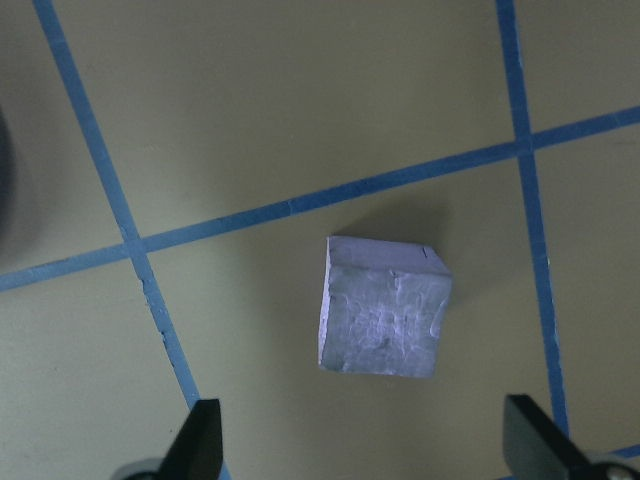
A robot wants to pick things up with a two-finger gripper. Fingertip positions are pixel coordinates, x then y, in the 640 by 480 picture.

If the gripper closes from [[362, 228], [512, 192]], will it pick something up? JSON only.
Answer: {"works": false, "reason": "finger_hits_object"}

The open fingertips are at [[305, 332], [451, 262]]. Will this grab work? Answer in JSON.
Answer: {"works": true}

